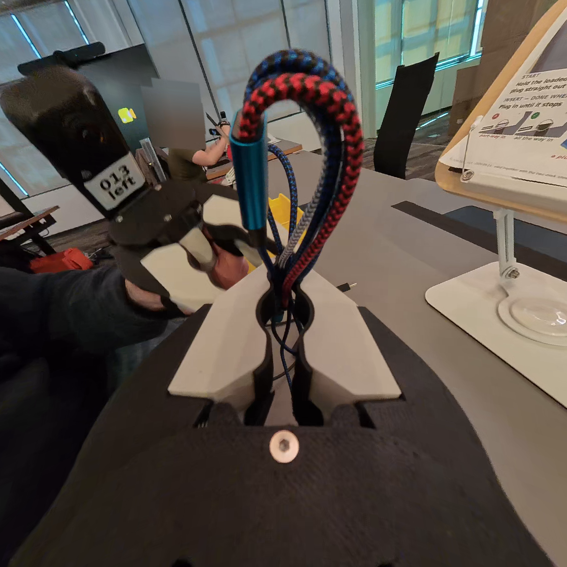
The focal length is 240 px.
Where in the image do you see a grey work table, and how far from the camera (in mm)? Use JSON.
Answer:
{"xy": [399, 214], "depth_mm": 610}

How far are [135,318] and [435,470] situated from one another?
1.011 ft

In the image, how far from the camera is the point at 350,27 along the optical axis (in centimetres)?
388.2

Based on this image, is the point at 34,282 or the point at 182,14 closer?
the point at 34,282

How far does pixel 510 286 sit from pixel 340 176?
1.366 ft

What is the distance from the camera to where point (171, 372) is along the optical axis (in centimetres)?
6.9

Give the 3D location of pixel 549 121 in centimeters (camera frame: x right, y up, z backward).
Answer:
(25.5, 15.5, -22.8)

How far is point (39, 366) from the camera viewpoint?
11.94 inches

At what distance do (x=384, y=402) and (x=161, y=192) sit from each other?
0.686 feet

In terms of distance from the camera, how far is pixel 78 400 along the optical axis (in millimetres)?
318

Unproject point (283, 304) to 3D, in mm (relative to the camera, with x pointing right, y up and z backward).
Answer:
(0, -11, -124)

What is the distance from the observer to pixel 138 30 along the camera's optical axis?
3540 millimetres

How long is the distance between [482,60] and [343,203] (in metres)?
4.329

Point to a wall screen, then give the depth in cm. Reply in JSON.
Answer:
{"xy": [122, 101], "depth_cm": 279.9}

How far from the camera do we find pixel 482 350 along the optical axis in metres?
0.289

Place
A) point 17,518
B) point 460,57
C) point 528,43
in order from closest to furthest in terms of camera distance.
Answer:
point 17,518, point 528,43, point 460,57

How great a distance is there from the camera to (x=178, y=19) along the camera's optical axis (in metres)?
3.587

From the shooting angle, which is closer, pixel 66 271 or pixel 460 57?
pixel 66 271

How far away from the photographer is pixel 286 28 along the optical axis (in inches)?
154.28
